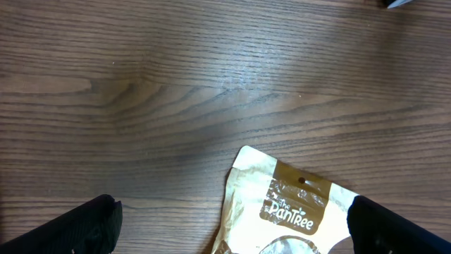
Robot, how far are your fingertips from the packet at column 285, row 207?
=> My estimate: 16.9 cm.
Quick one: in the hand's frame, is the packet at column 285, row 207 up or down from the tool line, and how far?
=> Move 11.1 cm down.
